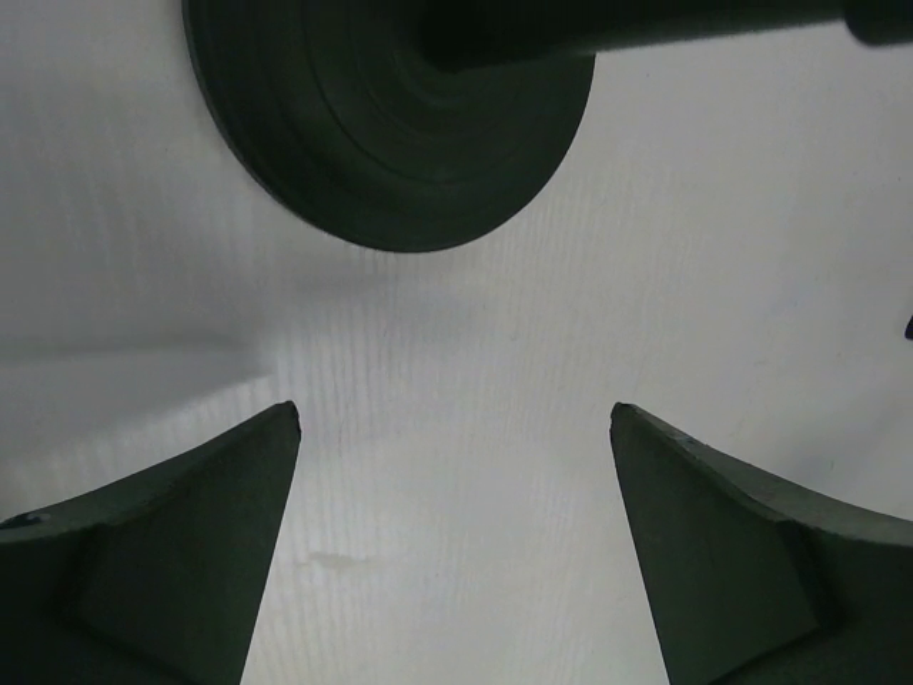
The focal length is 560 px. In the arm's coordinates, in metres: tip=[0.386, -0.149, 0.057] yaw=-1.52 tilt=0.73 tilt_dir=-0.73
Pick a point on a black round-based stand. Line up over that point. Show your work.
Black round-based stand: at (404, 122)
Where the gripper would land: (384, 361)
Offset right in the picture ~ 0.003 m
Offset up in the picture ~ 0.073 m
Picture right, in the arm's axes = (cos(yaw), sin(yaw)) = (cos(-1.52), sin(-1.52)) = (0.051, -0.999)
Picture up, in the arm's axes = (-sin(yaw), cos(yaw)) = (0.999, 0.051)
Move = offset right * picture right + offset up * picture up = 0.003 * (0.051, -0.999) + 0.073 * (0.999, 0.051) = (0.073, 0.001) m
Goal = tip + move = (0.386, -0.149) + (0.073, 0.001) = (0.459, -0.148) m
Distance to move = sqrt(0.073**2 + 0.001**2) = 0.073 m
Lined up before moving (within 0.02 m)? 0.073 >= 0.02, so no
